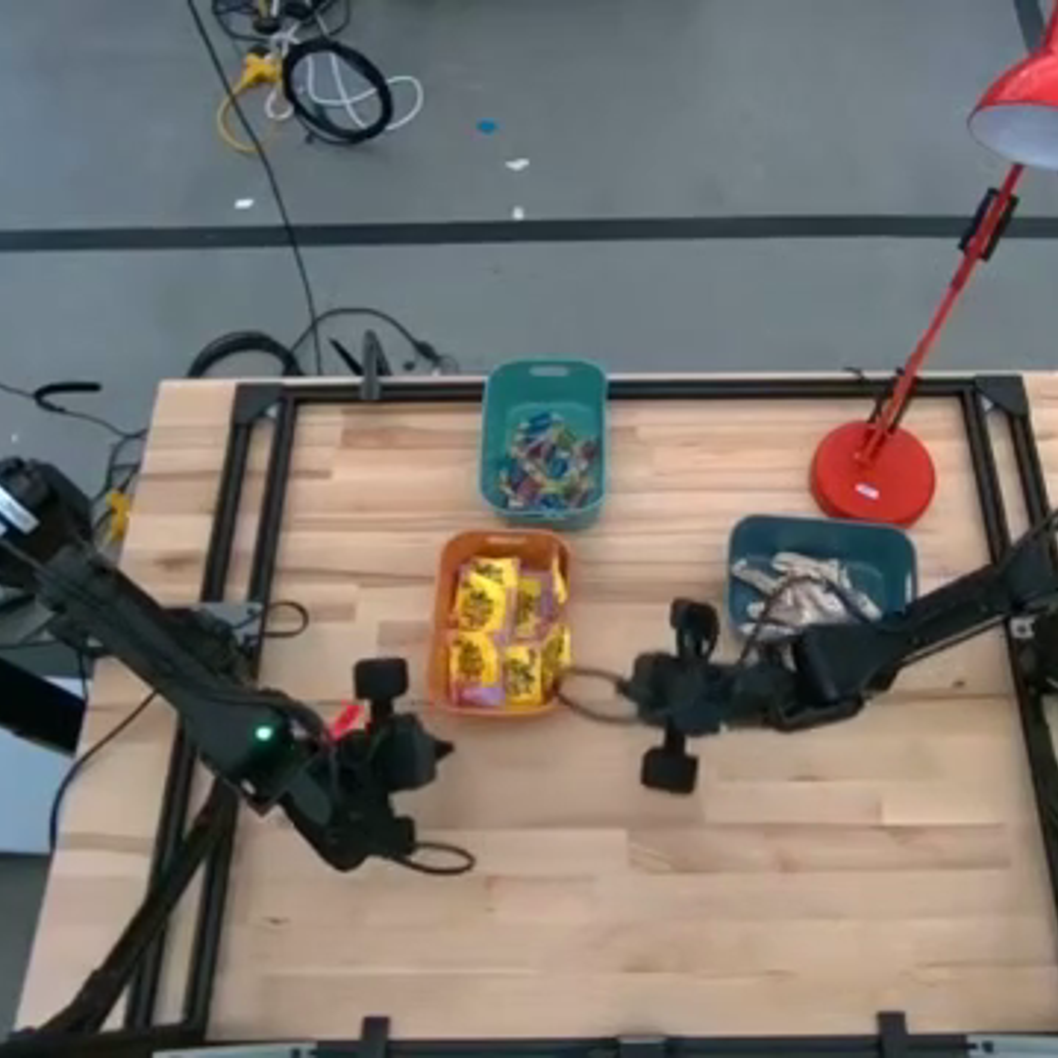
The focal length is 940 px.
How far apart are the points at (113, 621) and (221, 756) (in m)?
0.14
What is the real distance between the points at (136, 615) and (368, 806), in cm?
23.4
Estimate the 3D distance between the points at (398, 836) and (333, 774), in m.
0.12
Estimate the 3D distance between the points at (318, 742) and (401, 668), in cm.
12.9
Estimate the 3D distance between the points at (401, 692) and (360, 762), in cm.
7.6
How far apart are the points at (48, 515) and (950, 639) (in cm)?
69.8
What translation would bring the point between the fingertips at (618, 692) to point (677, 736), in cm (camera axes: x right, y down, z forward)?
5.7, 2.9, -7.4
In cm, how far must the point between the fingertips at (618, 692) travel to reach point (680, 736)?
10.1
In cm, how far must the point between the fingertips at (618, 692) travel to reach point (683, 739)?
10.3
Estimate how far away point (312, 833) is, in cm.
75.1
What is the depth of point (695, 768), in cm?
89.4
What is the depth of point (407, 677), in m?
0.90
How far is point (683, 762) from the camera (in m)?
0.88
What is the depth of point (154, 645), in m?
0.71
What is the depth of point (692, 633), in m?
0.91
